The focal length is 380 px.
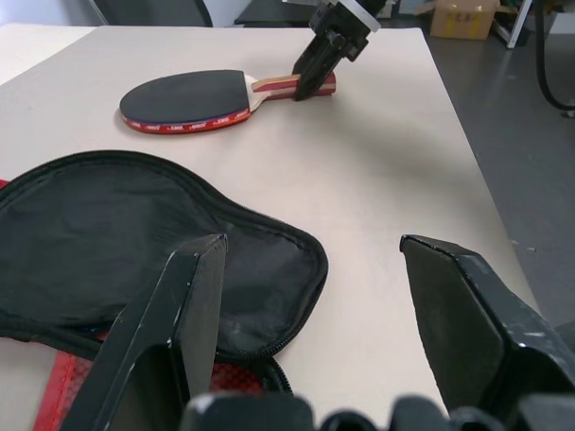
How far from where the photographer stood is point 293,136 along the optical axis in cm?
39.2

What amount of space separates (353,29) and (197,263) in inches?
14.07

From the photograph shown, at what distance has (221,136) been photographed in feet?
1.310

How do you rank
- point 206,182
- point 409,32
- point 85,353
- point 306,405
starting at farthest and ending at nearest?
point 409,32
point 206,182
point 85,353
point 306,405

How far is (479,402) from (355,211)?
0.800ft

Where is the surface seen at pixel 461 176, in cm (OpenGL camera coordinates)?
(15.4, 3.5, -33.1)

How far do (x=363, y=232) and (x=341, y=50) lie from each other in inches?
8.02

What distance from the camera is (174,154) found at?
0.377 m

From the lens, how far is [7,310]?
0.230 m

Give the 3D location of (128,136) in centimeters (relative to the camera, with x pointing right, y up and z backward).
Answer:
(-17.7, 8.8, -41.0)

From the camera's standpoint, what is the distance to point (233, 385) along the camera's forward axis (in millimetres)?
191

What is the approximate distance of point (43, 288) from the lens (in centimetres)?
24.1

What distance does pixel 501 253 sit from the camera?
264 mm

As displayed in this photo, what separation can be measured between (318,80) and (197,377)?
1.295ft

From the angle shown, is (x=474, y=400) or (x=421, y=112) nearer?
(x=474, y=400)

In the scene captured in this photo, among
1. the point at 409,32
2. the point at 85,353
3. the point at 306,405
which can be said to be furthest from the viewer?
the point at 409,32

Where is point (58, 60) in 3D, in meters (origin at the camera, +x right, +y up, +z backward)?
(-0.379, 0.258, -0.603)

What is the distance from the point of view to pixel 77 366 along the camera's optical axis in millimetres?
204

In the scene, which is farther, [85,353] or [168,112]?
[168,112]

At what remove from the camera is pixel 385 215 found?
0.988ft

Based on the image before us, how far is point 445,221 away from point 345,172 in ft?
0.321

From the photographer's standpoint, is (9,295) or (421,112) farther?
(421,112)

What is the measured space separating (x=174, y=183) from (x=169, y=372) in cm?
27.8
